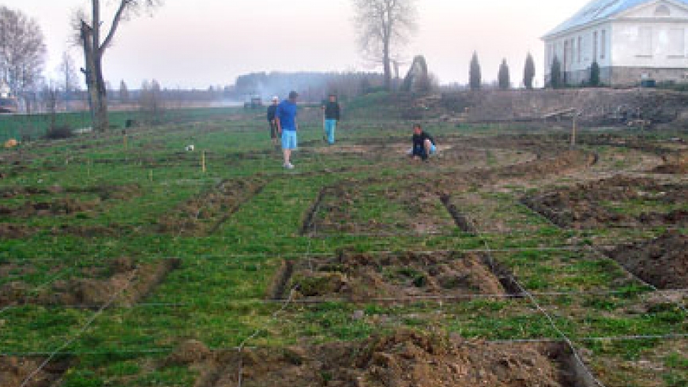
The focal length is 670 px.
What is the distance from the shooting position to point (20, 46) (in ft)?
214

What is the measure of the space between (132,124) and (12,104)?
1179 inches

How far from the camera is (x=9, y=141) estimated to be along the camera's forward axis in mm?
25086

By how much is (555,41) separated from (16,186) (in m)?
48.8

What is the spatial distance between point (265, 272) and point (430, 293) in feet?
6.10

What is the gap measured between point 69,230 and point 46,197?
10.9 ft

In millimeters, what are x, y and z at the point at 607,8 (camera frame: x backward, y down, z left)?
(-44835, -12478, -17780)

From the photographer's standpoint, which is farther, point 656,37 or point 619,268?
point 656,37

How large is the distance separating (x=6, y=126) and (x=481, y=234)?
110 feet

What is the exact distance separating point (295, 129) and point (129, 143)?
1189 cm

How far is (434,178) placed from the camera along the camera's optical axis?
1337 cm

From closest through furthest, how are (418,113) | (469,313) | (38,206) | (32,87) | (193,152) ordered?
(469,313) → (38,206) → (193,152) → (418,113) → (32,87)

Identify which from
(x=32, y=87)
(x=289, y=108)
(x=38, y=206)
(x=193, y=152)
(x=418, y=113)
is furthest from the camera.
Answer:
(x=32, y=87)

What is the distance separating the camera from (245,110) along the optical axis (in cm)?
5830

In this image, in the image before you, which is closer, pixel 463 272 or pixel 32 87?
pixel 463 272

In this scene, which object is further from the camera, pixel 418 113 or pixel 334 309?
pixel 418 113

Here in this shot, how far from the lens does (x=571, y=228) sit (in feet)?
28.7

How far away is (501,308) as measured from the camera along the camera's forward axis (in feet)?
19.3

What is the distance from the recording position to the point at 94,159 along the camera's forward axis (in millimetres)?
19162

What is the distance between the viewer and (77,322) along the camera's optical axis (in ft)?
19.1

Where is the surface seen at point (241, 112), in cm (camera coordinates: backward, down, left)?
(-5582, -674, 855)

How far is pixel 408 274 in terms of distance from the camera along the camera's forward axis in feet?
23.0

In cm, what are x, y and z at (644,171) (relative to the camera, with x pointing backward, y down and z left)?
(-1403, -46, -638)
